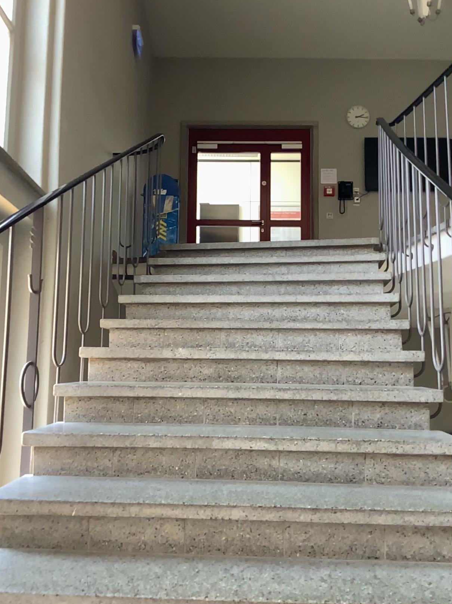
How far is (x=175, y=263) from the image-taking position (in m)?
4.17

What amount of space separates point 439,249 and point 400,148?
139cm

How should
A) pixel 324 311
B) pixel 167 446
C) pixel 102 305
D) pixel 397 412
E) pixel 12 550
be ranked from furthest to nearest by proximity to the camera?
1. pixel 102 305
2. pixel 324 311
3. pixel 397 412
4. pixel 167 446
5. pixel 12 550

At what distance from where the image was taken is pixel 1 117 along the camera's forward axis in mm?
3083

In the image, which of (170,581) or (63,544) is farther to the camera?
(63,544)

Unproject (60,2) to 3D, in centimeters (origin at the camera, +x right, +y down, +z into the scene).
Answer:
(-98, -177, 348)

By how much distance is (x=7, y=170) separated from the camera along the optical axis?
105 inches

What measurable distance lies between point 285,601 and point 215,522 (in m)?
0.37

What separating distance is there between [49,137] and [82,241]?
2.31 feet

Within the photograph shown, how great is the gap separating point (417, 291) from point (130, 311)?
1.52 m

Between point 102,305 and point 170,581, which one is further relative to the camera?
point 102,305

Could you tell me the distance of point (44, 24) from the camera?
135 inches

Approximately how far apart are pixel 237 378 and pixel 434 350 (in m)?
0.85

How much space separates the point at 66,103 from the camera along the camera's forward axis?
3729 millimetres

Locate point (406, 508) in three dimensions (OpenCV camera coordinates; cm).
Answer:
(55, 63, 184)

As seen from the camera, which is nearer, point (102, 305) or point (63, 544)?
point (63, 544)

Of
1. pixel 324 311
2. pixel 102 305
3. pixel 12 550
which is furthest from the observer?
pixel 102 305

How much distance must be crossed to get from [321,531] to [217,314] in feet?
5.08

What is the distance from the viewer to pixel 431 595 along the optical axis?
158 centimetres

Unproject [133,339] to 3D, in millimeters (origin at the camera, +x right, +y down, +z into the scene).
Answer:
(-488, 198, 3141)

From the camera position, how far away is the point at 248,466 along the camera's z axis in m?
2.17

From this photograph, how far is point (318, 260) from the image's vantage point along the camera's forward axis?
4.07 m

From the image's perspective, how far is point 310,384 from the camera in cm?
257
